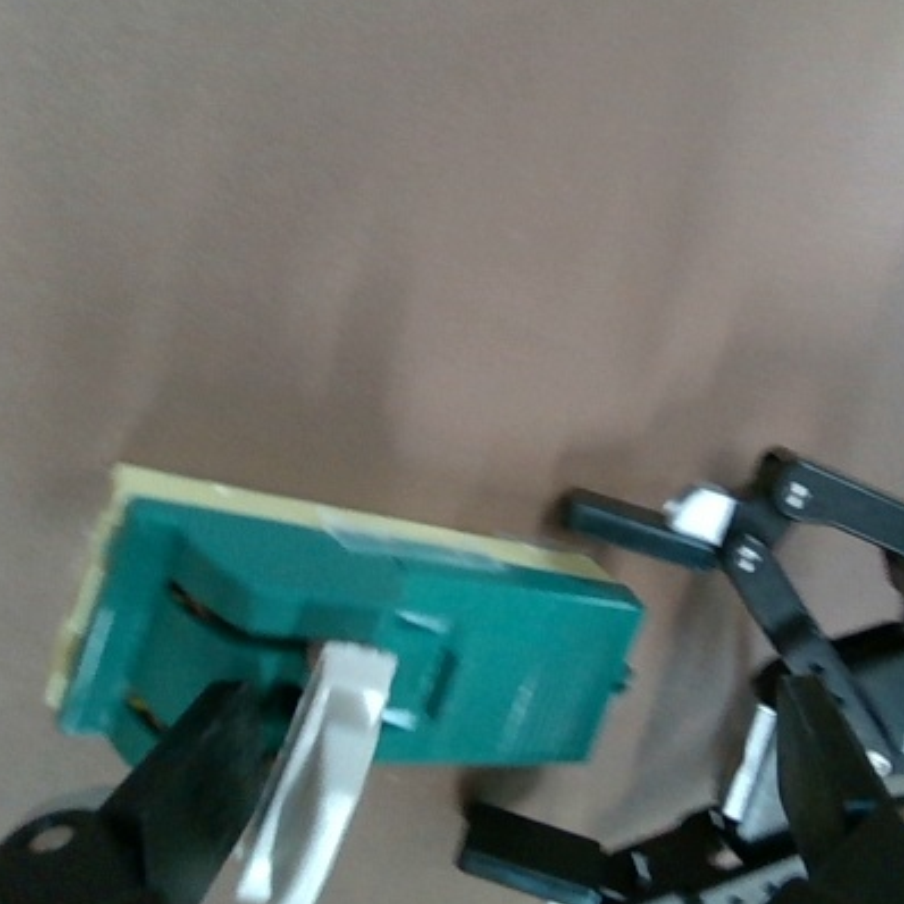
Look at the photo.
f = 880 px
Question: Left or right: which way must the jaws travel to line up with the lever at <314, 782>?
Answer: Left

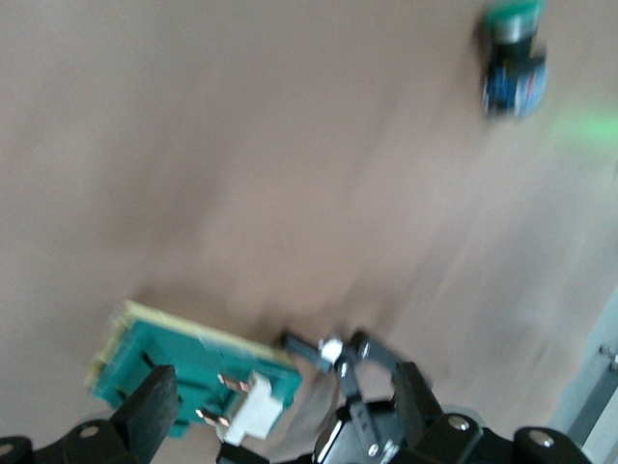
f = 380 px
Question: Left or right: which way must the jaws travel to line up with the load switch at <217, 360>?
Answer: Left

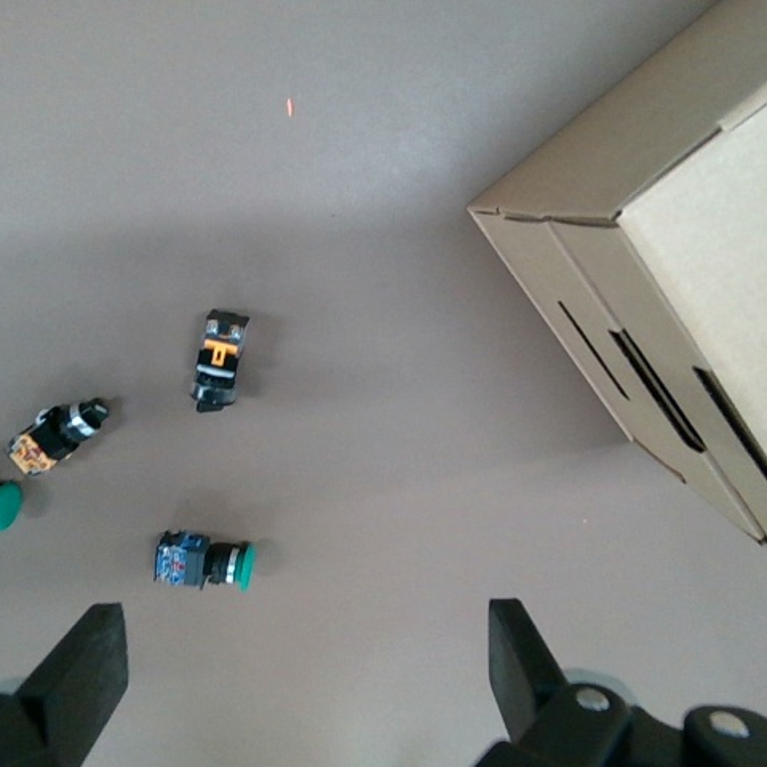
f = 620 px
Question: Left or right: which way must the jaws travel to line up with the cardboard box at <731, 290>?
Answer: Right

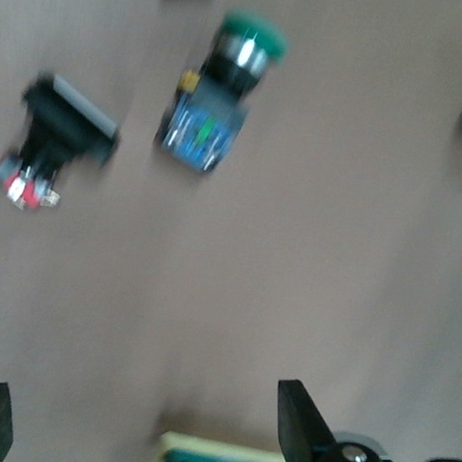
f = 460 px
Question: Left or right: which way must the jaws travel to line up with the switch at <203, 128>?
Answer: Right

